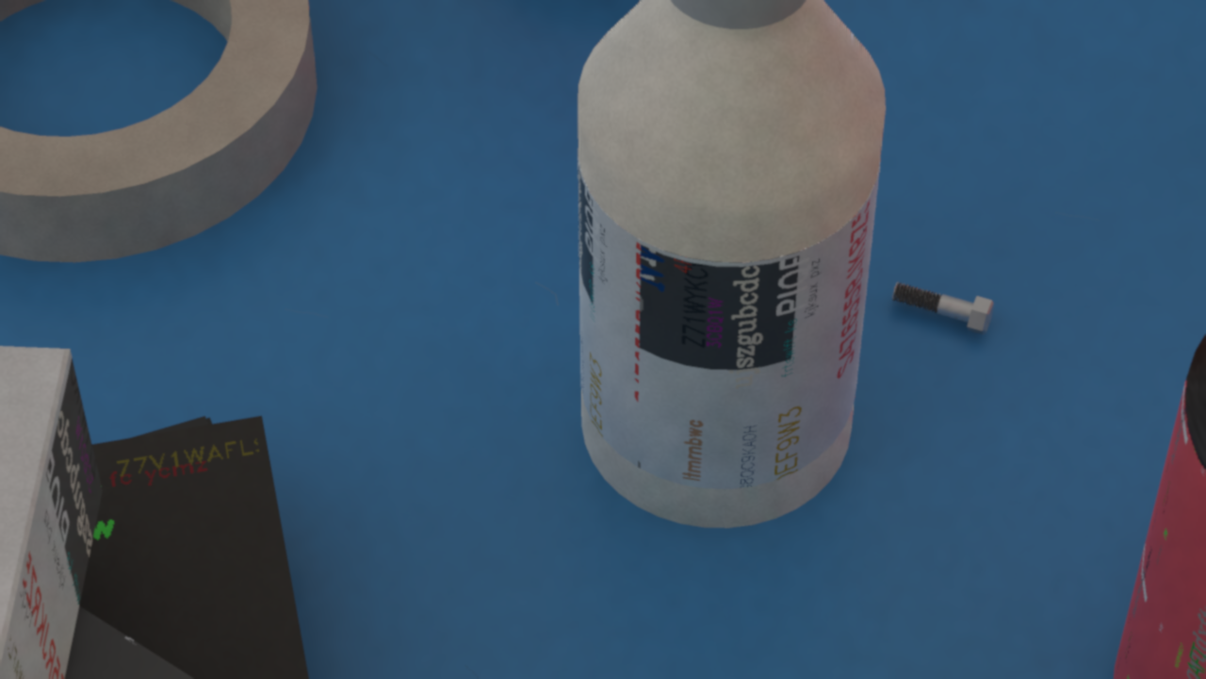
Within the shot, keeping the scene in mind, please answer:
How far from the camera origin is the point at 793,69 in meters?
0.564

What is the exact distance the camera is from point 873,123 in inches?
22.94

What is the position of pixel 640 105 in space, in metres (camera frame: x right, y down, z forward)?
(0.007, -0.046, 0.572)

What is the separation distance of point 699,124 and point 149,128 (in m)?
0.186

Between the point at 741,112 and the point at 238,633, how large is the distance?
14.9 centimetres

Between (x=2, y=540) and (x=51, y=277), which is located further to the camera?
(x=51, y=277)

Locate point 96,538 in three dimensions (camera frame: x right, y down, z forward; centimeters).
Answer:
(-10.7, 4.2, 60.9)

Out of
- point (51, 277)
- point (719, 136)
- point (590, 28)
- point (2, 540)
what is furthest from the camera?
point (590, 28)

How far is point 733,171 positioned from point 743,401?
6.8cm

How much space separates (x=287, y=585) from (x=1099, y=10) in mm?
287

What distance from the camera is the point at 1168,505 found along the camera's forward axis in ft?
1.828

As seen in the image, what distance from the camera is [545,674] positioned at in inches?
24.77

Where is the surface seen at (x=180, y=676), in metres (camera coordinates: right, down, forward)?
(-0.083, 0.066, 0.566)

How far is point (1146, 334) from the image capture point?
690 millimetres

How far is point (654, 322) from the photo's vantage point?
0.604 m

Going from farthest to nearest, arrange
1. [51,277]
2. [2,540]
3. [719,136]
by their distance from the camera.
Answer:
[51,277] → [719,136] → [2,540]

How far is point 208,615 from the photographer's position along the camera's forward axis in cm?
59.7

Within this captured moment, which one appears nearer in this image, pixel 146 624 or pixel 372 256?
pixel 146 624

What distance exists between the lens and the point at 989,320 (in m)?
0.689

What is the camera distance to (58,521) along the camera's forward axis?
0.554 meters

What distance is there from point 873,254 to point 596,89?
143 mm

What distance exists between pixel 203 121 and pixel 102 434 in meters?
0.083

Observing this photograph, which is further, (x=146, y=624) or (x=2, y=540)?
(x=146, y=624)
